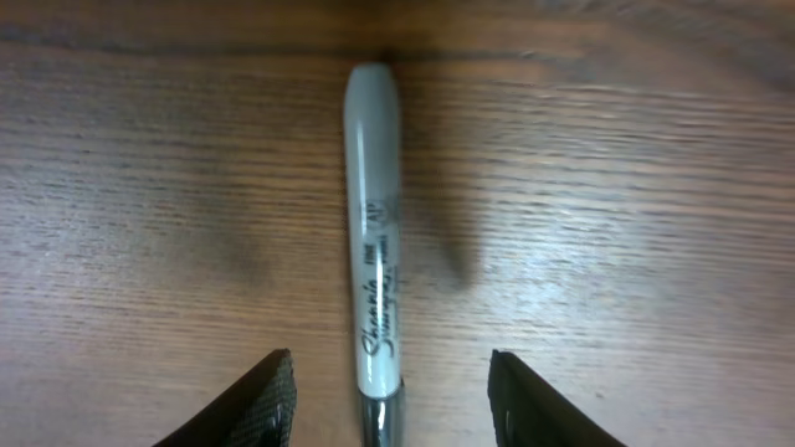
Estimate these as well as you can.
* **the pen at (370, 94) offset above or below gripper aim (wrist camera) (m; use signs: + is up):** +0.061
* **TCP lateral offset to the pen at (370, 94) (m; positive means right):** -0.004
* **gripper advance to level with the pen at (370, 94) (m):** 0.008
